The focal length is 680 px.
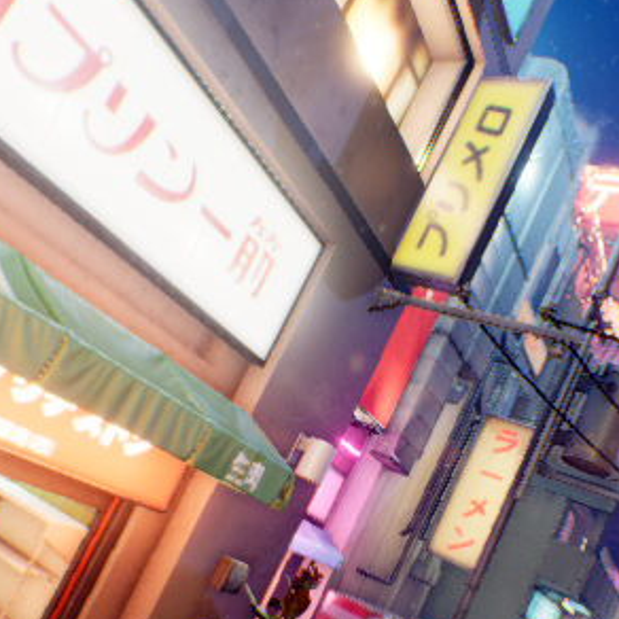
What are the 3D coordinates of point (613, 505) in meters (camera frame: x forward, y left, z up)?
(16.01, -7.67, -4.94)

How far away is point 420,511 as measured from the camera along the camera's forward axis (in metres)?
13.7

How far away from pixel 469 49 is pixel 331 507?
24.8 feet

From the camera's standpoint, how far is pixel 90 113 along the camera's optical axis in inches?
185

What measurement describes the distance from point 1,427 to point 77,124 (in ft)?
6.60

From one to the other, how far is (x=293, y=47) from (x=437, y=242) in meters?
2.54

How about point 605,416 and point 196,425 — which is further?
point 605,416

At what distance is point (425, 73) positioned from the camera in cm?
851

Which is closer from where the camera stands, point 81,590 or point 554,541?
point 81,590

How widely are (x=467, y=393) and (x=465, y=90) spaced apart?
775 cm

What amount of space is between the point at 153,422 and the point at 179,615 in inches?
103

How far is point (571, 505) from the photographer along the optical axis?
58.9ft

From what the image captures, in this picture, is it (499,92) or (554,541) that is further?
(554,541)

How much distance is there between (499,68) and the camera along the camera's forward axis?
338 inches

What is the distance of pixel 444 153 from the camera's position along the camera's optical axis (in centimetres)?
799

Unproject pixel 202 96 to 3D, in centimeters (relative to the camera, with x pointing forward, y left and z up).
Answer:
(536, 75, 146)

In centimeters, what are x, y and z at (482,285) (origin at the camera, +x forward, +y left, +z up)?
(1276, -324, 36)

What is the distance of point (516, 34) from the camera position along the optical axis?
28.1 ft

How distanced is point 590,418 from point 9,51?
8901 mm

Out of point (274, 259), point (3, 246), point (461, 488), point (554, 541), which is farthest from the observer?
point (554, 541)

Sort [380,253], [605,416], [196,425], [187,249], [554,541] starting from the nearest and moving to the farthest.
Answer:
[196,425], [187,249], [380,253], [605,416], [554,541]

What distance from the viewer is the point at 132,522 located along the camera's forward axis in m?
5.74

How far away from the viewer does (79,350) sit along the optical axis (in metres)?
3.85
